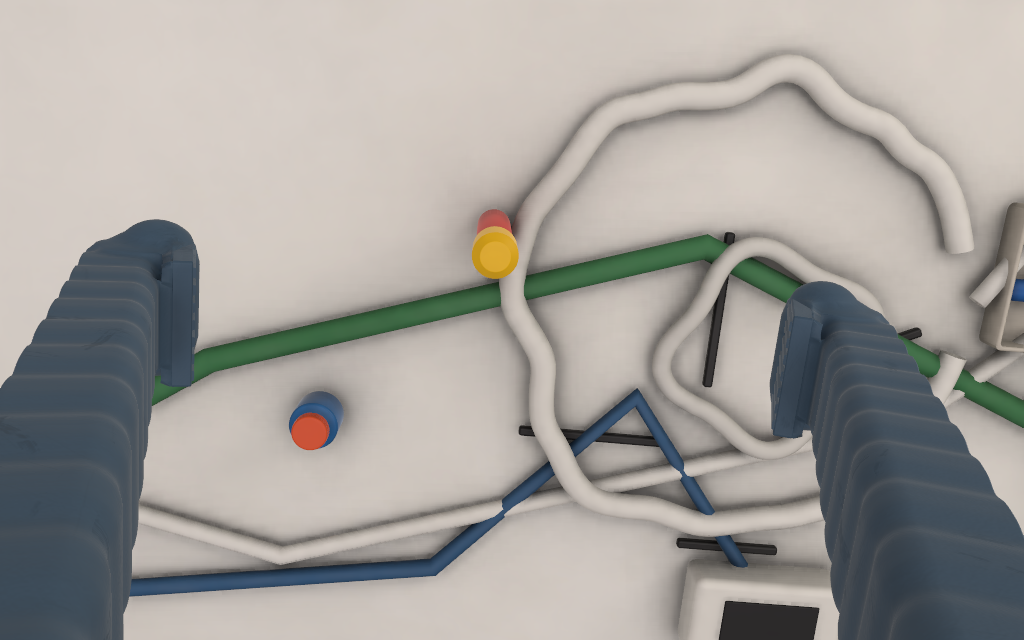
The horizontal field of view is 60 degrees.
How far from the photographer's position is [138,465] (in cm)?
16.2

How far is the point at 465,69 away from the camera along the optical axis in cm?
52.7

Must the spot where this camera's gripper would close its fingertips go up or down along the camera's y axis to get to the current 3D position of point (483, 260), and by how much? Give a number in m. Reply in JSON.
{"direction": "up", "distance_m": 0.029}

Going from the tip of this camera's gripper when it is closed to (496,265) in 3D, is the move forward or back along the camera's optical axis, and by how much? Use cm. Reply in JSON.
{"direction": "forward", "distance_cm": 13.1}

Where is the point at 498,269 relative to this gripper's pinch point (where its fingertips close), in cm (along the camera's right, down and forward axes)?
(0.0, -2.4, 13.1)

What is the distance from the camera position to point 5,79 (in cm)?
52.2

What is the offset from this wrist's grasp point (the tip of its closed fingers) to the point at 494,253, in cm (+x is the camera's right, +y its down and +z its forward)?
(-0.2, -3.2, 12.9)

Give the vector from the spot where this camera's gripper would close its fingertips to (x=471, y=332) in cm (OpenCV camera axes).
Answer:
(-1.9, 0.8, 26.1)

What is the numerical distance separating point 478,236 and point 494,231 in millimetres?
12

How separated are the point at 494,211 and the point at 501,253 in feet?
0.351

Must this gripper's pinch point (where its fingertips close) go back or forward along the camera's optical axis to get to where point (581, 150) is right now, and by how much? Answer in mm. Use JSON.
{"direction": "forward", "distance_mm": 221}

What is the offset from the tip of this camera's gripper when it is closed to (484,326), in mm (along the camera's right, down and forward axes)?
(-10, 4, 260)

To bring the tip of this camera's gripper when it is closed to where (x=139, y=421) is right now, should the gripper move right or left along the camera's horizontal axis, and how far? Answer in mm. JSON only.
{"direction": "left", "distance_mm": 65}

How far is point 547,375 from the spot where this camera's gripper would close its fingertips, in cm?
25.2

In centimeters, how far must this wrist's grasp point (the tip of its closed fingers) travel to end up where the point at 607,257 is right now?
25.7

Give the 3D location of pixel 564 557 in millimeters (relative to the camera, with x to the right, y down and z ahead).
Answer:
(35, 160, 602)

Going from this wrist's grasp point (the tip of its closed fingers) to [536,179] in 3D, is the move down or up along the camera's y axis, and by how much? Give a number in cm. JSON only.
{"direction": "up", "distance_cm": 8.5}

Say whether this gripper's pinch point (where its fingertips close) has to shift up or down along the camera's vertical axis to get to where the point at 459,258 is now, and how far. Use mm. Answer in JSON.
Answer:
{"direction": "up", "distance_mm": 38}

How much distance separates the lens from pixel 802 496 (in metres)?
0.596
